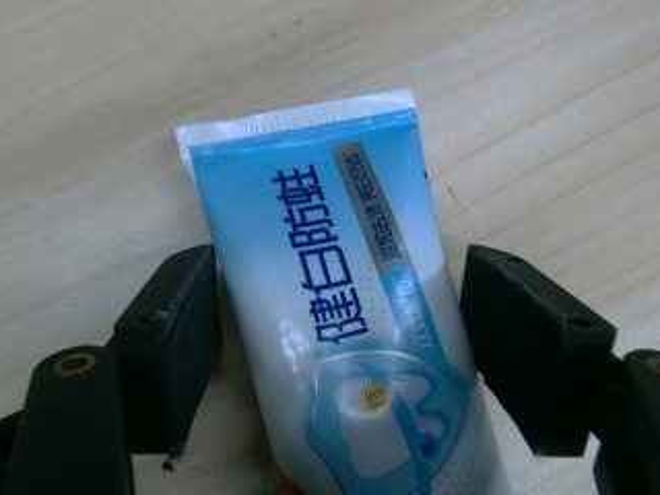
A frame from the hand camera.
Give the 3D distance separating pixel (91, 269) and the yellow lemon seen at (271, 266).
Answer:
No yellow lemon in view.
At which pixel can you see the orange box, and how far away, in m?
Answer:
Orange box not visible.
How far off is the toothpaste tube seen at (349, 310) from whoever took this picture?
Answer:
Around 0.095m.
i need the depth for the worktop seen at (19, 135)
Answer:
Around 0.115m.
Using depth, how far is pixel (271, 432) from pixel (250, 60)?
Answer:
Around 0.096m.
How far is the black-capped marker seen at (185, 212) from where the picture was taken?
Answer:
No black-capped marker in view.
